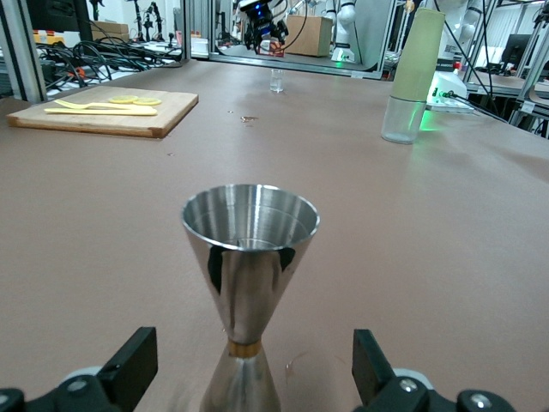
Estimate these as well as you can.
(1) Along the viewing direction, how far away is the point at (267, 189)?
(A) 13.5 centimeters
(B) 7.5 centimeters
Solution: (A)
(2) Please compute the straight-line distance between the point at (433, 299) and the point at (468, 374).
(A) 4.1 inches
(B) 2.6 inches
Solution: (B)
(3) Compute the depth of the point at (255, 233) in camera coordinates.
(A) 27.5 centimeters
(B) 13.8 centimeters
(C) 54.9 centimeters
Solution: (B)
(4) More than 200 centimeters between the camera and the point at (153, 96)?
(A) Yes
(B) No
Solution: (B)
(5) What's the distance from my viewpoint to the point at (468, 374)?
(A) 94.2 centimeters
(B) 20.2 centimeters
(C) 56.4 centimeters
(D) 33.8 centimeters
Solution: (B)
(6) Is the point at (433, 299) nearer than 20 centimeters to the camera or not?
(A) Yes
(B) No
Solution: (B)
